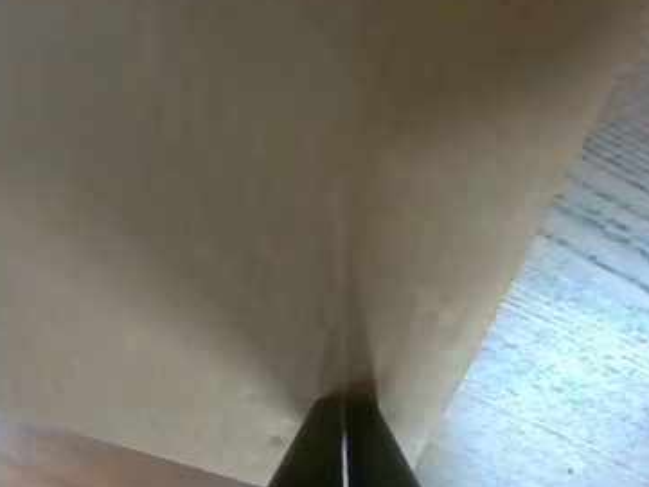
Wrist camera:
1. Depth estimate for point (360, 63), please. (in cm)
Around 15.9 centimetres.
2. Please verify whether the lens is less than 30 centimetres from point (516, 124). Answer yes or no.
yes
3. Distance of point (401, 33) from the lens in cm?
15.4 centimetres.
4. How far is point (511, 196) from where the picture was taken in cm?
Point (511, 196) sits about 17.7 centimetres away.
